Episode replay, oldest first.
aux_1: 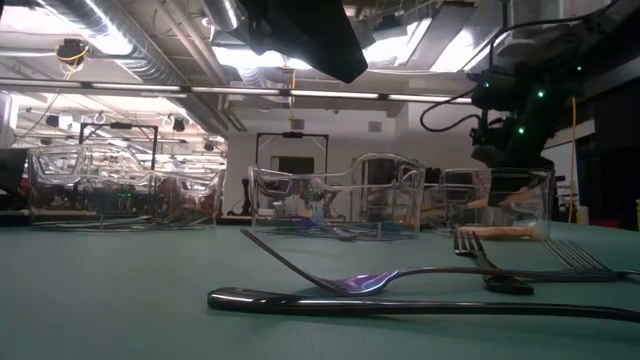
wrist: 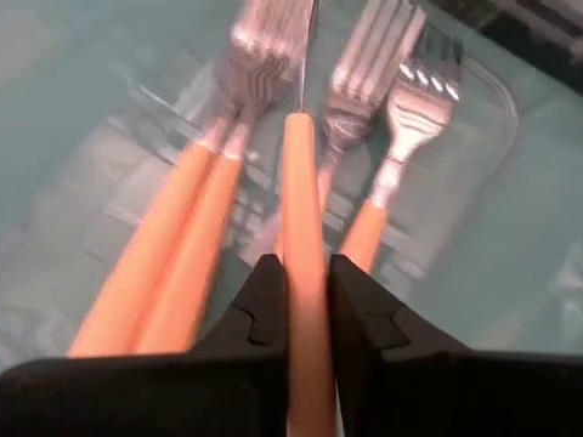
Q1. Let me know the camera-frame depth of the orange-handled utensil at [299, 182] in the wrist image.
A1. 11.2 cm

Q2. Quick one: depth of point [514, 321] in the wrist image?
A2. 15.9 cm

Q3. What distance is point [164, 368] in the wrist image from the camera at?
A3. 3.4 cm

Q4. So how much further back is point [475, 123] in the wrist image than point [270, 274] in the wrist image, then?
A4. 8.2 cm

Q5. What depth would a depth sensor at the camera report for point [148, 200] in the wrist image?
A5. 15.6 cm

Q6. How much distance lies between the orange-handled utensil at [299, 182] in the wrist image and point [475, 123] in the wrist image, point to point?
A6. 10.4 cm

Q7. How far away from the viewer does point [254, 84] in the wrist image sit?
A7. 15.9 cm

